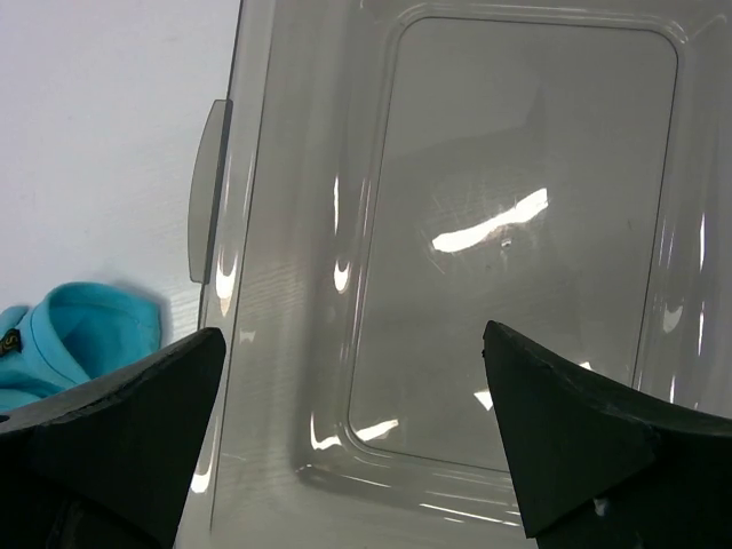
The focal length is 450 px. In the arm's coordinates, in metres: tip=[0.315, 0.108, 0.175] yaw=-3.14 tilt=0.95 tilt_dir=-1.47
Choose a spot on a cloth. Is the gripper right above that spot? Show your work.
Cloth: at (89, 328)
Spot straight below the gripper: (392, 323)
Error right in the image: about -0.207 m
Error up in the image: about -0.002 m
Image right, in the arm's axes = (cos(yaw), sin(yaw)) = (cos(-3.14), sin(-3.14)) = (-1.000, -0.002)
Image up, in the arm's axes = (-sin(yaw), cos(yaw)) = (0.002, -1.000)
Move = error right * image right + error up * image up = -0.207 * (-1.000, -0.002) + (-0.002) * (0.002, -1.000) = (0.207, 0.002) m
Target = tip + move = (0.315, 0.108) + (0.207, 0.002) = (0.522, 0.110) m
Distance to move = sqrt(0.207^2 + 0.002^2) = 0.207 m
Lined up (within 0.02 m)? 0.207 >= 0.02, so no
